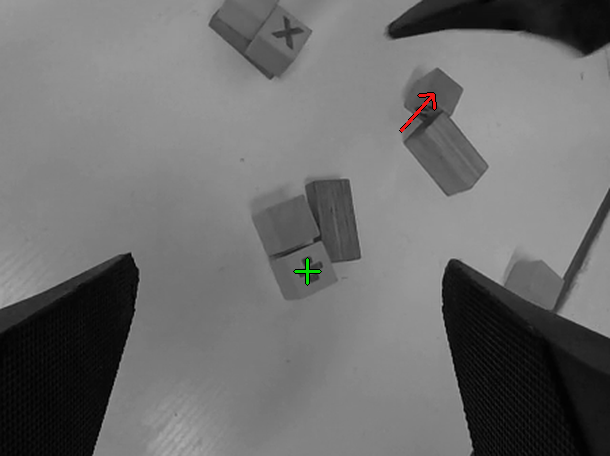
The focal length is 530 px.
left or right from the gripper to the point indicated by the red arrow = Right
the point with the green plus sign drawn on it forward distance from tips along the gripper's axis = 4 inches
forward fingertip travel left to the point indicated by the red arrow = 10 inches
